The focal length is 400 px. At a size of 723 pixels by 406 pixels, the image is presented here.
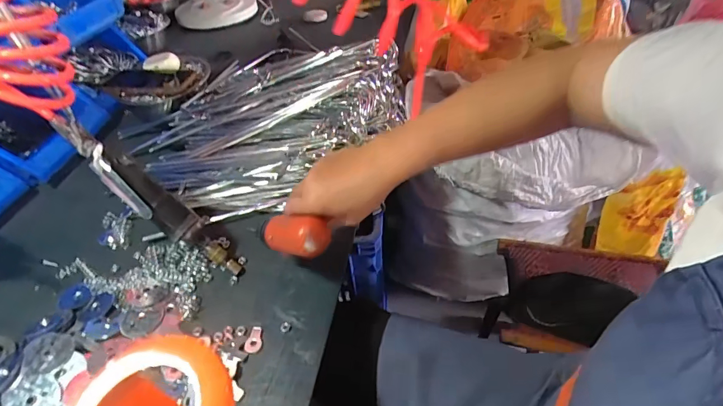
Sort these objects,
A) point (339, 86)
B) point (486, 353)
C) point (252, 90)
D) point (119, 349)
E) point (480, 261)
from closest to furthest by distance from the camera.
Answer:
point (119, 349)
point (486, 353)
point (339, 86)
point (252, 90)
point (480, 261)

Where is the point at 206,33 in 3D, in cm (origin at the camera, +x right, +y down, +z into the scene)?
(-42.9, -46.9, 110.3)

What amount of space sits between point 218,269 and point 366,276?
368 mm

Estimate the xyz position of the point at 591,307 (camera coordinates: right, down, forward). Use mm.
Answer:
(367, 167, 635)

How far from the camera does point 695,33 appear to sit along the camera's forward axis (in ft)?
0.856

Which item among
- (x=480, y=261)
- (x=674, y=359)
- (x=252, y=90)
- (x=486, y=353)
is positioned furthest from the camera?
(x=480, y=261)

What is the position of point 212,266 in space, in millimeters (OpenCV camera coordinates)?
(-193, 82, 515)

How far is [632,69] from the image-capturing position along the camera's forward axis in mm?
286

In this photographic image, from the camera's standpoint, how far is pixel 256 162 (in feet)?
2.030

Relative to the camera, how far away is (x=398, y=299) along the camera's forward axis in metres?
1.074

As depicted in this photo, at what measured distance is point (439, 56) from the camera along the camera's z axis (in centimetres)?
94.8

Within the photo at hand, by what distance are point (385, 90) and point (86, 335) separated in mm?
523

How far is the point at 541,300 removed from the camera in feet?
2.207

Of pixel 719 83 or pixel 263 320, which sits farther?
pixel 263 320

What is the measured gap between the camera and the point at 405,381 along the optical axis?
1.568 ft

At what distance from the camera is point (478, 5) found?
76.6 centimetres

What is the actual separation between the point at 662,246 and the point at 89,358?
3.475 ft

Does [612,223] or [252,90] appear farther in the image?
[612,223]

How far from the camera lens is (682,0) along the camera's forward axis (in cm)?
209.8

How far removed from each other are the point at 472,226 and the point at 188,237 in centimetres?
53.8

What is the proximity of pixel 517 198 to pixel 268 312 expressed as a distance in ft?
1.542

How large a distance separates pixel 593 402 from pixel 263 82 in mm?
623

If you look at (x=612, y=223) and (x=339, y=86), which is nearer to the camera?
(x=339, y=86)
